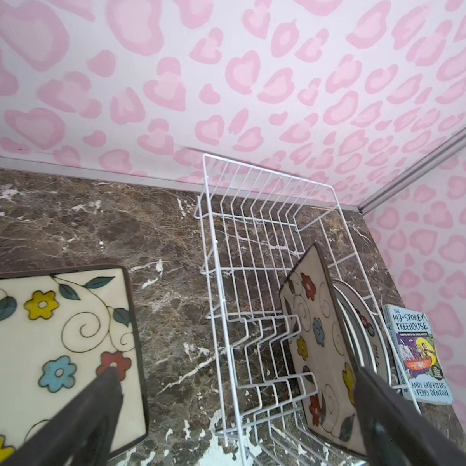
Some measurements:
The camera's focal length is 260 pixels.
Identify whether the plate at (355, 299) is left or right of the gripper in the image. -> My answer: right.
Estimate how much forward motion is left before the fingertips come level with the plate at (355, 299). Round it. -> 24 cm ahead.
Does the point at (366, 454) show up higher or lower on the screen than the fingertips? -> The point at (366, 454) is lower in the image.
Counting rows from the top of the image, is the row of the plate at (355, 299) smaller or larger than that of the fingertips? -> The row number is smaller for the plate at (355, 299).
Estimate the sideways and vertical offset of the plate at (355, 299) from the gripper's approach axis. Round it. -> Shift 18 cm right and 17 cm down.
